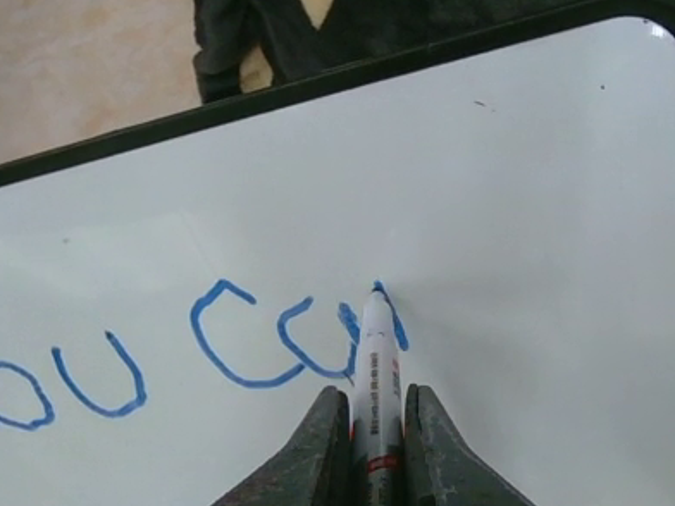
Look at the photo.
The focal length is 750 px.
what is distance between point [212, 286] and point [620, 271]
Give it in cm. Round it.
11 centimeters
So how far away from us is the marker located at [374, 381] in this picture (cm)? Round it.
14 centimeters
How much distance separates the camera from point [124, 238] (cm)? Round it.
21 centimeters
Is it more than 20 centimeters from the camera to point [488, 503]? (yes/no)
No
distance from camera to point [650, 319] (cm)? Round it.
20 centimeters
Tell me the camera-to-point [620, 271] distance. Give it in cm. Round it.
19 centimeters
